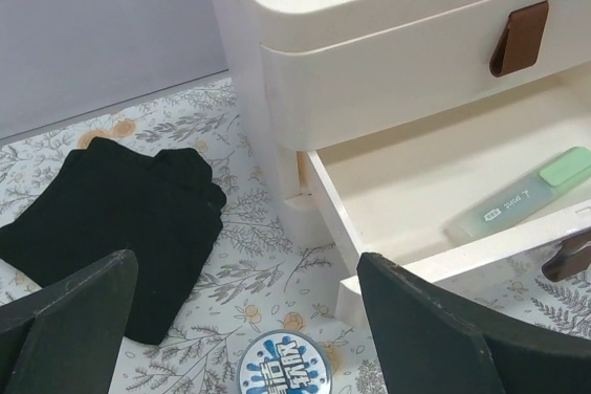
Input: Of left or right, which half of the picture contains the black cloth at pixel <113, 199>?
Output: left
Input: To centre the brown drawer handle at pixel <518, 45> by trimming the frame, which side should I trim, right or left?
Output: left
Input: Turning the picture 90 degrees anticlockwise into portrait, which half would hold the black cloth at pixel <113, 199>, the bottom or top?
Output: bottom
